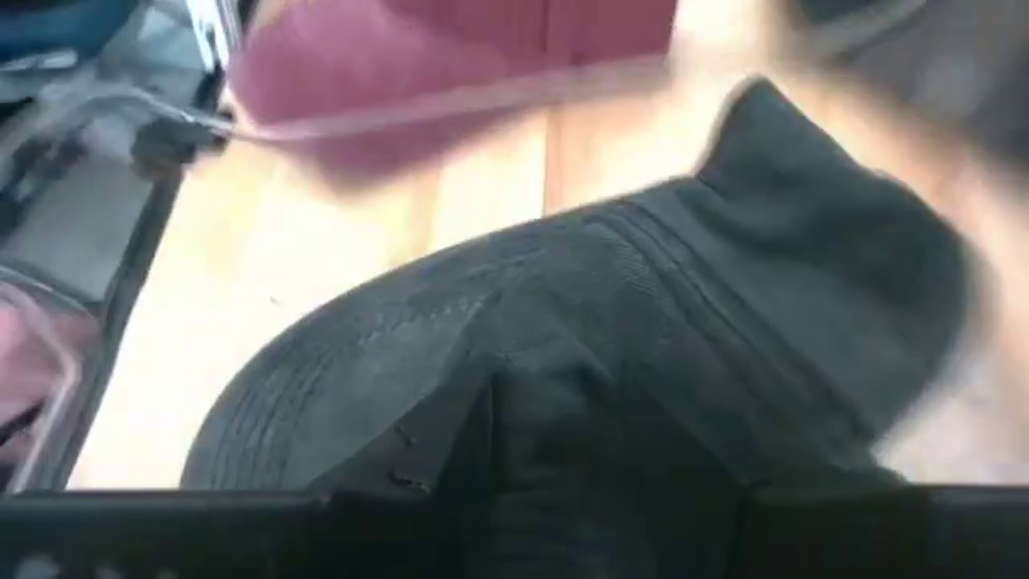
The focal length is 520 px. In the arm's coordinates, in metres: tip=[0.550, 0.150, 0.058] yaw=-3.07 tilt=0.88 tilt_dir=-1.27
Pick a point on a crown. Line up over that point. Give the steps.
Crown: at (547, 344)
Where the gripper would land: (596, 445)
Error right in the picture ~ -0.011 m
Error up in the picture ~ 0.027 m
Picture right, in the arm's axes = (cos(yaw), sin(yaw)) = (cos(-3.07), sin(-3.07)) = (-0.997, -0.072)
Picture up, in the arm's axes = (-sin(yaw), cos(yaw)) = (0.072, -0.997)
Move = error right * picture right + error up * picture up = -0.011 * (-0.997, -0.072) + 0.027 * (0.072, -0.997) = (0.013, -0.026) m
Target = tip + move = (0.550, 0.150) + (0.013, -0.026) = (0.563, 0.124) m
Distance to move = sqrt(0.013**2 + (-0.026)**2) = 0.029 m
Lined up before the move (within 0.02 m)? 0.029 >= 0.02, so no
